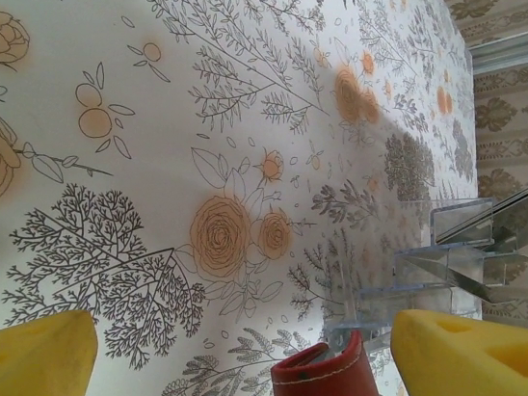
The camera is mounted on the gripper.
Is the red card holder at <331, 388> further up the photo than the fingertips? no
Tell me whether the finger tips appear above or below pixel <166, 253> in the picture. below
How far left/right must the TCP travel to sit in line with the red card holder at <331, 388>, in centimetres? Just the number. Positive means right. +2.1
